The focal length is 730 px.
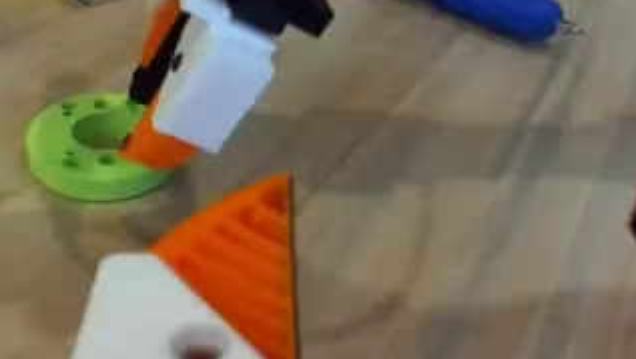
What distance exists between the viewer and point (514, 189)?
1.552ft

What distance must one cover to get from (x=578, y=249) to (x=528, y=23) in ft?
0.847

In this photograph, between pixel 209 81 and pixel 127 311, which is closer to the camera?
pixel 127 311

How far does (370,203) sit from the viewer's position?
442mm

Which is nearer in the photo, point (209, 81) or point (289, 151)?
point (209, 81)

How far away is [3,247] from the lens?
0.373 metres

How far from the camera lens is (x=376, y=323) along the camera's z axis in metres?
0.368

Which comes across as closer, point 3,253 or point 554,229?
point 3,253

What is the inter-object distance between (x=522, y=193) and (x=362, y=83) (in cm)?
15.2

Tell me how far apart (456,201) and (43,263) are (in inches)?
9.58

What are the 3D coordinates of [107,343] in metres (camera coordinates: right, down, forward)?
(-0.038, 0.029, 0.130)

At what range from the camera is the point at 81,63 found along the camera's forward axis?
0.523 m

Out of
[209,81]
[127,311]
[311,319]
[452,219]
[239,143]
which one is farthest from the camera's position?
[239,143]

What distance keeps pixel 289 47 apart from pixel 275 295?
0.451 m

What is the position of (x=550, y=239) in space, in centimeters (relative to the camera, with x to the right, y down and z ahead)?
(13.8, 3.6, 43.8)

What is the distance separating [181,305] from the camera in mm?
142

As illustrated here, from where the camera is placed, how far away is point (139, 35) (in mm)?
566

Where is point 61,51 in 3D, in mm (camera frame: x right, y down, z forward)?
(-189, -95, 531)

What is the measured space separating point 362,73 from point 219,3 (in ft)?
0.853

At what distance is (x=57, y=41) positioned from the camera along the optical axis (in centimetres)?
54.1

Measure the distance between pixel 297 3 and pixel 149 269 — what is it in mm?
191

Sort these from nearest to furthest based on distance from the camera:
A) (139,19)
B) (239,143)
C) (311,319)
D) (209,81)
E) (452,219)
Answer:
(209,81) < (311,319) < (452,219) < (239,143) < (139,19)

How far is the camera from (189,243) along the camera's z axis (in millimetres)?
163
